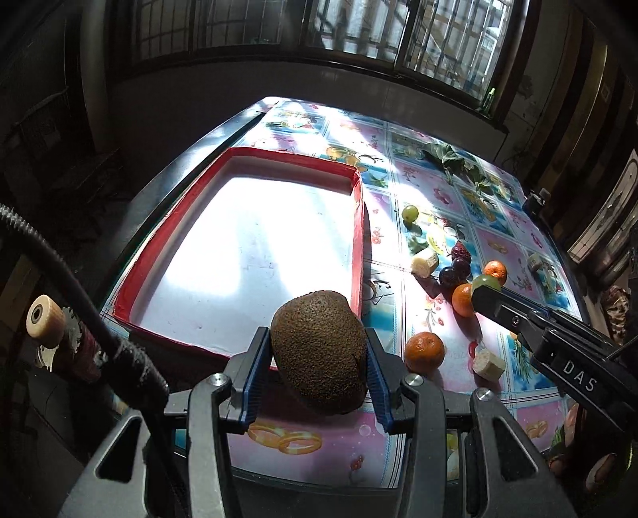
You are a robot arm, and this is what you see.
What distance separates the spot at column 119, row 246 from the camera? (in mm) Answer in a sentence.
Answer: In this image, the depth of the spot at column 119, row 246 is roughly 215 millimeters.
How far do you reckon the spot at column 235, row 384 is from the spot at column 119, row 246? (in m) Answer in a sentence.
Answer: The direct distance between the spot at column 235, row 384 and the spot at column 119, row 246 works out to 0.252 meters.
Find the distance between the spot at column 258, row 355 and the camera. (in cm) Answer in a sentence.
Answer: The spot at column 258, row 355 lies at roughly 9.5 centimeters from the camera.
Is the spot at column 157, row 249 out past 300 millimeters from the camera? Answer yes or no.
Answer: no
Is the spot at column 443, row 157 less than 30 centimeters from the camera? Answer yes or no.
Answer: no
